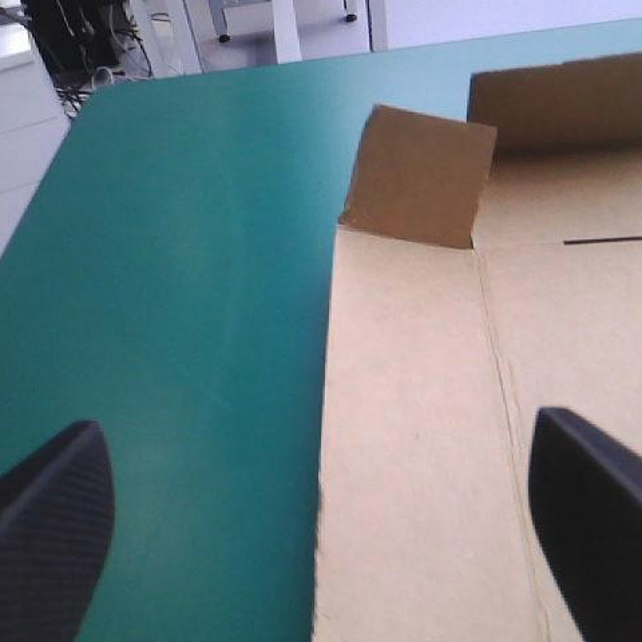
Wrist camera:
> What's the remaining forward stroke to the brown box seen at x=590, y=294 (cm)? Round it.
Something like 28cm.
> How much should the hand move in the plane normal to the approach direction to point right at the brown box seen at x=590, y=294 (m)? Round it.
You'd move 0.17m right and 0.08m down.
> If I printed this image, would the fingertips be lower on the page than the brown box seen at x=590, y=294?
Yes.
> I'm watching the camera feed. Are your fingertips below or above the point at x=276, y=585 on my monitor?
In the shot, the fingertips are above the point at x=276, y=585.
